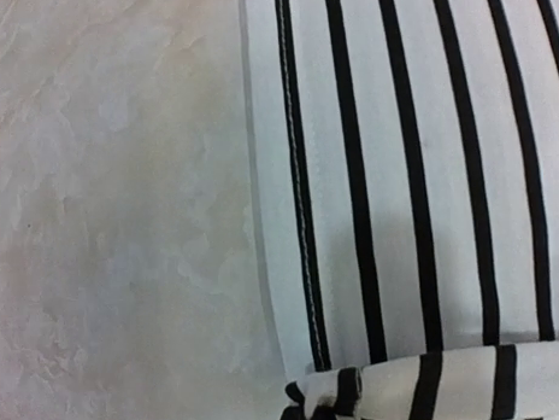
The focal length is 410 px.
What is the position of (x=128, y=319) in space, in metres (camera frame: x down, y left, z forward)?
(0.044, 0.062, 0.157)

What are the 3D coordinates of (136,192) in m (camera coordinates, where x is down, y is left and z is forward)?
(-0.007, 0.057, 0.157)

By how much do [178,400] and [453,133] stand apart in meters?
0.140

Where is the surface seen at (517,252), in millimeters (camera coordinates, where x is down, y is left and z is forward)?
(13, -73, 111)

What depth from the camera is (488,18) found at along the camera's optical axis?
11.6 centimetres

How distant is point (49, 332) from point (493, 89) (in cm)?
21.3

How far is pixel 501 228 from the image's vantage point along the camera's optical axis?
0.113 m

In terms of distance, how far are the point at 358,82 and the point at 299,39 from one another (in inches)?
1.09

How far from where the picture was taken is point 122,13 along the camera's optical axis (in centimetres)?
16.6

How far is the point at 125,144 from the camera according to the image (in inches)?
6.30

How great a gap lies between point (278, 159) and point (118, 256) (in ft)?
0.255

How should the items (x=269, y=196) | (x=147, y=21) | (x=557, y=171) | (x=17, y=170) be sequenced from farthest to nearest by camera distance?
(x=17, y=170)
(x=147, y=21)
(x=269, y=196)
(x=557, y=171)

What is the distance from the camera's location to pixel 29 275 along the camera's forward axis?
0.587 ft

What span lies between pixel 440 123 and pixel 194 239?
94 millimetres

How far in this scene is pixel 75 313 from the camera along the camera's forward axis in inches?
6.58

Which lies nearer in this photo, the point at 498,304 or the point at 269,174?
the point at 498,304

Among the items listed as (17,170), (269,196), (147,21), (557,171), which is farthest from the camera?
(17,170)

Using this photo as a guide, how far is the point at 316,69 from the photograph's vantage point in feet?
0.442

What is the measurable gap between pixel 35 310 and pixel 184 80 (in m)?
0.134

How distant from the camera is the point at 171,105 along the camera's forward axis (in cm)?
15.3

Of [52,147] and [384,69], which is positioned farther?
[52,147]

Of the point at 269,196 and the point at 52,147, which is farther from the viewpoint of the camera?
the point at 52,147

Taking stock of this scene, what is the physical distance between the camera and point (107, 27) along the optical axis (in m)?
0.169
